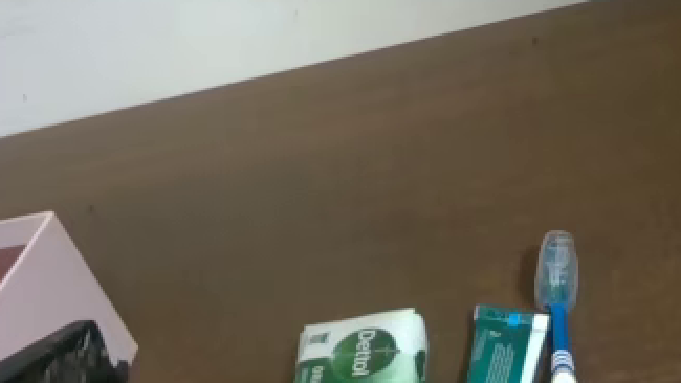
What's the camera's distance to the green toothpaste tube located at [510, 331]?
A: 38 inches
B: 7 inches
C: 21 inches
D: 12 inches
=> D
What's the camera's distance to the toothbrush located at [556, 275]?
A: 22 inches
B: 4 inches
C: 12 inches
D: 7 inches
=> C
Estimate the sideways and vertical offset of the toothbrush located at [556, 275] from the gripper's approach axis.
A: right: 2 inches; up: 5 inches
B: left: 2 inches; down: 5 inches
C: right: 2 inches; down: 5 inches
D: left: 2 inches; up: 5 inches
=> C
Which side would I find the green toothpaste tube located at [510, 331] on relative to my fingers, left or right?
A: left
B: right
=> B
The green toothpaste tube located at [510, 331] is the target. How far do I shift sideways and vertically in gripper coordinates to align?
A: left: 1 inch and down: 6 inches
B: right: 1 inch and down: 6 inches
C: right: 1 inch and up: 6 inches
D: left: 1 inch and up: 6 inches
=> B
